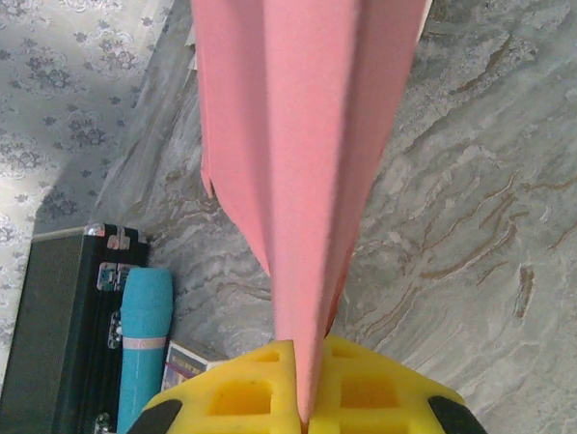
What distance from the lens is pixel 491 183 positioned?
18.9 cm

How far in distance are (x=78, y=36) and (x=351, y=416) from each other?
565mm

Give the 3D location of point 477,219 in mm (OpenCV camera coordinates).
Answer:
(96, 1, 191)

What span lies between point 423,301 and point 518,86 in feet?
0.397

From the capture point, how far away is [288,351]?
3.19 inches

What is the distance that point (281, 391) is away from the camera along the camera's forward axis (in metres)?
0.066

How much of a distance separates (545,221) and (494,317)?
0.165 ft

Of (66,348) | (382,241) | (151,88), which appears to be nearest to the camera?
(382,241)

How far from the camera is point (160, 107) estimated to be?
46.7 cm

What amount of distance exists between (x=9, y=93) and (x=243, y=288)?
1.328 feet

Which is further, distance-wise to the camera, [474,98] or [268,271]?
[268,271]

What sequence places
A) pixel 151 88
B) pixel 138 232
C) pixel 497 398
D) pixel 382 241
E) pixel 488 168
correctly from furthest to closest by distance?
pixel 151 88, pixel 138 232, pixel 382 241, pixel 488 168, pixel 497 398

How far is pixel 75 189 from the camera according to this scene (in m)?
0.563

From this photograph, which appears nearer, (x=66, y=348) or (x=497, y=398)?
(x=497, y=398)

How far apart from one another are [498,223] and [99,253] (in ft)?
1.134

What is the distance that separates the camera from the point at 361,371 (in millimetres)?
71

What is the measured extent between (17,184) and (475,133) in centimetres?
56.4

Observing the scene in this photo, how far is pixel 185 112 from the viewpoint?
0.420 metres

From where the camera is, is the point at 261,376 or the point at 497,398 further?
the point at 497,398

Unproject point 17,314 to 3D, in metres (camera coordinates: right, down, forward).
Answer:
(-0.338, 0.122, 0.475)

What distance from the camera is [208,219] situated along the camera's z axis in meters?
0.350

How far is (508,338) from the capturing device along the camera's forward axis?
0.560ft

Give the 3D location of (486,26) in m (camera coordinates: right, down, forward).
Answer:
(0.110, -0.105, 0.205)
